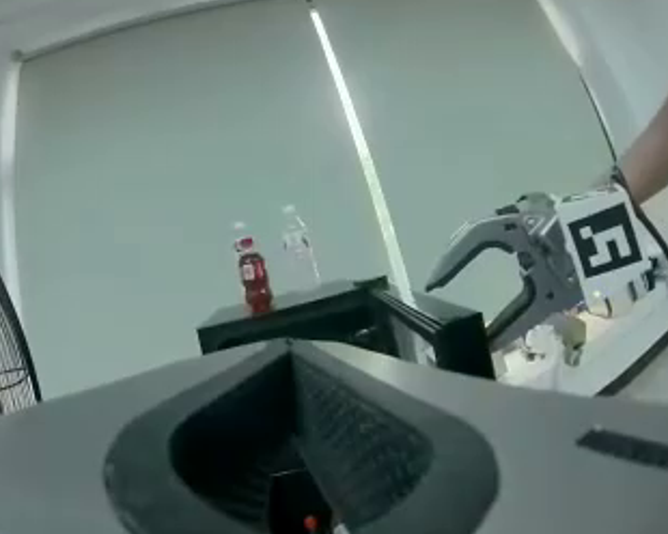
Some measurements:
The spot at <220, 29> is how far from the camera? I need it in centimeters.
132 cm.
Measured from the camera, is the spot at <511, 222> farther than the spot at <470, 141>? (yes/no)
No.
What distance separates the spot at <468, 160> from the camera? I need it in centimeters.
156 cm.
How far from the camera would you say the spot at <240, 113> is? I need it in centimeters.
135 cm.
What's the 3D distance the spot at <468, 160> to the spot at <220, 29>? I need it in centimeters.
147 cm.
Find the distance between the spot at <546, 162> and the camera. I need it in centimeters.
165 cm.
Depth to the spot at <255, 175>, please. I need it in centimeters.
137 cm.
